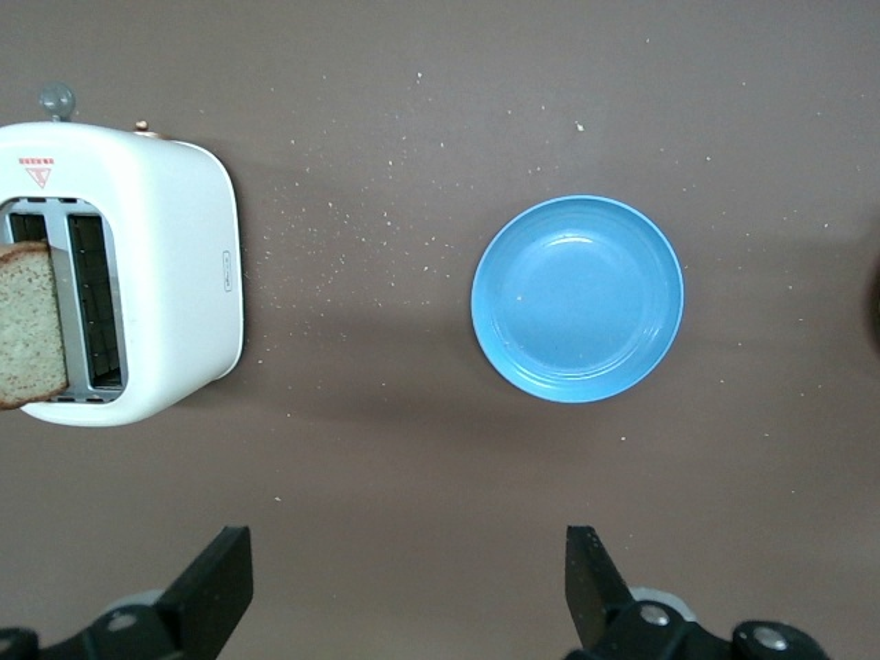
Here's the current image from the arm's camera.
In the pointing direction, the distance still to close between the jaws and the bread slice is 8.0 inches.
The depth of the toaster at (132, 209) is 14.4 inches.
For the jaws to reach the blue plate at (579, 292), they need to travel 5.5 inches to the right, 2.9 inches up and 14.2 inches forward.
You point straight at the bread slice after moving 10.8 inches to the left and 1.4 inches up.
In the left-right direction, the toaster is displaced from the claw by 8.1 inches to the left.
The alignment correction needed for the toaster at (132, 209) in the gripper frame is 8.1 inches to the left and 5.2 inches up.
